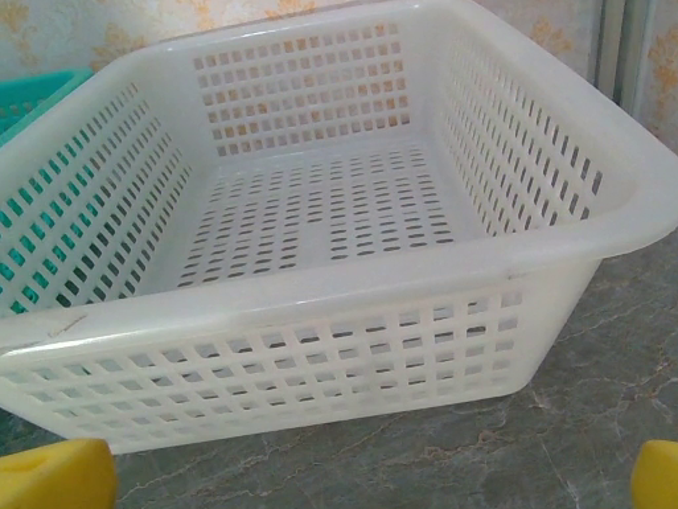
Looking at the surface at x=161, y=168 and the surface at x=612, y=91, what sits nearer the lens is the surface at x=161, y=168.
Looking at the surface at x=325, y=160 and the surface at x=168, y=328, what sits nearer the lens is the surface at x=168, y=328.
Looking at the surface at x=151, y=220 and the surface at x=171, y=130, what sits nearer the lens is the surface at x=151, y=220.
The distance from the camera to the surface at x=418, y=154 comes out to forty centimetres.
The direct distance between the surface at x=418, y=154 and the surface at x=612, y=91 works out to twenty-one centimetres.
